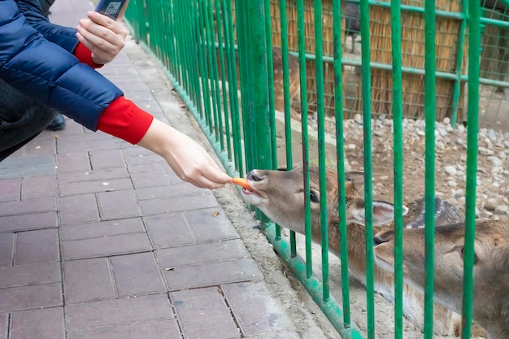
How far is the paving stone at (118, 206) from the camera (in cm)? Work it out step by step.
Opposite edges: (98, 207), (137, 202)
True span ≈ 25.3 cm
Span in the image = sqrt((137 - 98)^2 + (207 - 202)^2) = 39 px
Focal length ≈ 690 px
Distance from the camera = focal length * true span / span in the image = 690 * 25.3 / 39 = 447.6 cm
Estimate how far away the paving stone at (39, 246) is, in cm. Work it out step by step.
Opposite edges: (15, 246), (58, 246)
True span ≈ 24.5 cm
Span in the image = 58 - 15 = 43 px
Distance from the camera = focal length * true span / span in the image = 690 * 24.5 / 43 = 393.1 cm
